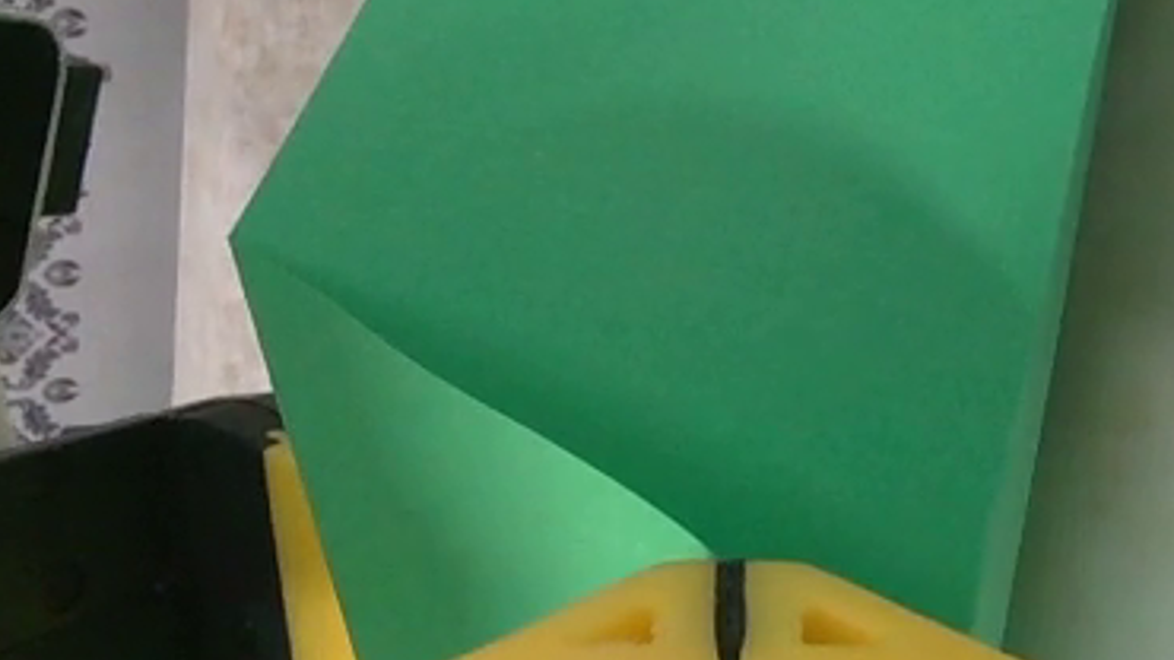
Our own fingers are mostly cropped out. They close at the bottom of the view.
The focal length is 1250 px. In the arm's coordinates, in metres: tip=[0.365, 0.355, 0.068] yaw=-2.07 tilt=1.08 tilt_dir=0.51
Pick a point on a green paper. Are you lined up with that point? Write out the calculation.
Green paper: at (842, 1)
Where the gripper would land if it went straight down: (957, 581)
Offset right in the image ≈ -0.025 m
Offset up in the image ≈ 0.054 m
Image right, in the arm's axes = (cos(yaw), sin(yaw)) = (cos(-2.07), sin(-2.07)) = (-0.479, -0.878)
Image up, in the arm's axes = (-sin(yaw), cos(yaw)) = (0.878, -0.479)
Move = offset right × image right + offset up × image up = -0.025 × (-0.479, -0.878) + 0.054 × (0.878, -0.479) = (0.059, -0.004) m
Goal = tip + move = (0.365, 0.355) + (0.059, -0.004) = (0.424, 0.351) m
Length of the move = √(0.059² + (-0.004)²) = 0.059 m
Lined up (within 0.02 m)? 0.059 ≥ 0.02, so no
